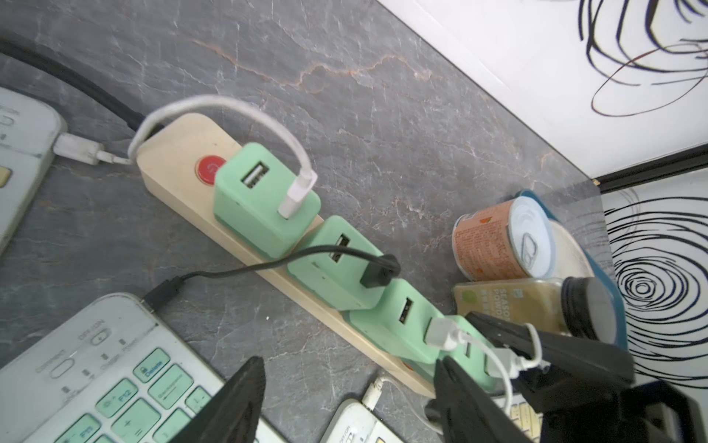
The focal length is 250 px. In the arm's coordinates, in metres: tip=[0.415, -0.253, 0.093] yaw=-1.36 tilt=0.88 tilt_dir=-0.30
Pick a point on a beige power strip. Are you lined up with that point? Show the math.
Beige power strip: pixel (193, 137)
Where the gripper would land, going straight down: (287, 335)
Gap right in the picture ≈ -0.068 m
Gap up in the picture ≈ 0.103 m
Picture right, in the arm's axes = (cos(yaw), sin(yaw)) = (cos(-1.36), sin(-1.36)) = (0.209, -0.978)
Picture up, in the arm's axes = (-sin(yaw), cos(yaw)) = (0.978, 0.209)
Move = gap right * picture right + gap up * picture up = -0.068 * (0.209, -0.978) + 0.103 * (0.978, 0.209) = (0.087, 0.088) m
New position = tip + move = (0.415, -0.253) + (0.087, 0.088) = (0.502, -0.165) m
Length of the move = sqrt(0.087^2 + 0.088^2) = 0.124 m
Lined up (within 0.02 m)? 0.124 >= 0.02, so no
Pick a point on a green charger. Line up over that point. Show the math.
Green charger: pixel (254, 180)
Where the gripper would land, going straight down: (287, 335)
Gap right in the picture ≈ -0.041 m
Gap up in the picture ≈ 0.068 m
Picture right, in the arm's axes = (cos(yaw), sin(yaw)) = (cos(-1.36), sin(-1.36)) = (0.209, -0.978)
Picture up, in the arm's axes = (-sin(yaw), cos(yaw)) = (0.978, 0.209)
Move = gap right * picture right + gap up * picture up = -0.041 * (0.209, -0.978) + 0.068 * (0.978, 0.209) = (0.058, 0.054) m
New position = tip + move = (0.415, -0.253) + (0.058, 0.054) = (0.473, -0.199) m
Length of the move = sqrt(0.058^2 + 0.054^2) = 0.079 m
Lined up to begin with (within 0.02 m)? 0.079 >= 0.02, so no
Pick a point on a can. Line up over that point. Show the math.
Can: pixel (502, 237)
Where the gripper would land, going straight down: (287, 335)
Gap right in the picture ≈ 0.171 m
Gap up in the picture ≈ 0.071 m
Picture right, in the arm's axes = (cos(yaw), sin(yaw)) = (cos(-1.36), sin(-1.36)) = (0.209, -0.978)
Picture up, in the arm's axes = (-sin(yaw), cos(yaw)) = (0.978, 0.209)
Move = gap right * picture right + gap up * picture up = 0.171 * (0.209, -0.978) + 0.071 * (0.978, 0.209) = (0.105, -0.152) m
New position = tip + move = (0.415, -0.253) + (0.105, -0.152) = (0.520, -0.405) m
Length of the move = sqrt(0.105^2 + (-0.152)^2) = 0.185 m
Lined up to begin with (within 0.02 m)? 0.185 >= 0.02, so no
